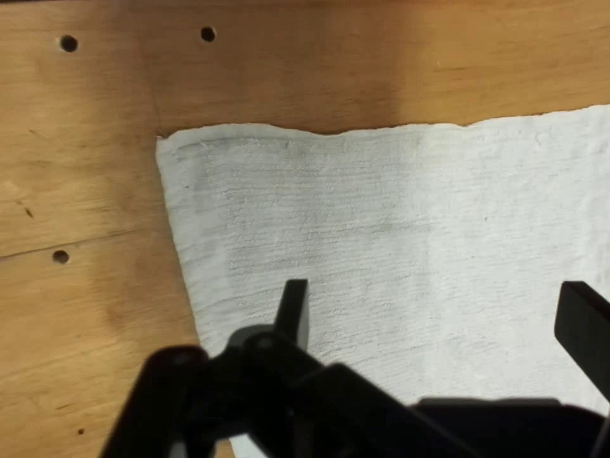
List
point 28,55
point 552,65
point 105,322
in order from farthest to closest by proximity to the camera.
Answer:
point 552,65 > point 105,322 > point 28,55

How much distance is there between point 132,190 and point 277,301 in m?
0.13

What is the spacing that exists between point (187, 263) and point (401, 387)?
22.2cm

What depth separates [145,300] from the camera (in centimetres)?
34.5

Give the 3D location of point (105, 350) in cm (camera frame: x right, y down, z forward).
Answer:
(-14.2, 8.7, 34.8)

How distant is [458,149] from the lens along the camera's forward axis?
371 millimetres

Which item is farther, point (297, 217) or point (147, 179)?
point (297, 217)

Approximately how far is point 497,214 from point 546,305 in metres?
0.12

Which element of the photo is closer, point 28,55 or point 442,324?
point 28,55

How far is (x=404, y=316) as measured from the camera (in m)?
0.40

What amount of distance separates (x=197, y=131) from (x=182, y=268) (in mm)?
98

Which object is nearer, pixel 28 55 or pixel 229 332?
pixel 28 55

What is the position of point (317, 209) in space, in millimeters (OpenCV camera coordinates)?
(10, -15, 357)

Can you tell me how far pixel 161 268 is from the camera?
0.34 metres

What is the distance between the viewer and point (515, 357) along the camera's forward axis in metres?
0.44

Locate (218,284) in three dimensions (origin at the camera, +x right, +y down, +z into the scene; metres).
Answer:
(-0.064, 0.041, 0.353)

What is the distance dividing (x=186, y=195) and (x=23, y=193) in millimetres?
97

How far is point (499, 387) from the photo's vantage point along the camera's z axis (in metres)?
0.45

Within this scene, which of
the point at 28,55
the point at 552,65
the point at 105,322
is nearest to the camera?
the point at 28,55

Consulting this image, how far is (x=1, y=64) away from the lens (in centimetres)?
28.9

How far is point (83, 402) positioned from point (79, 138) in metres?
0.19

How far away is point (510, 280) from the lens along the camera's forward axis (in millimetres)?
419

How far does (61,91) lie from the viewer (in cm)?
29.9
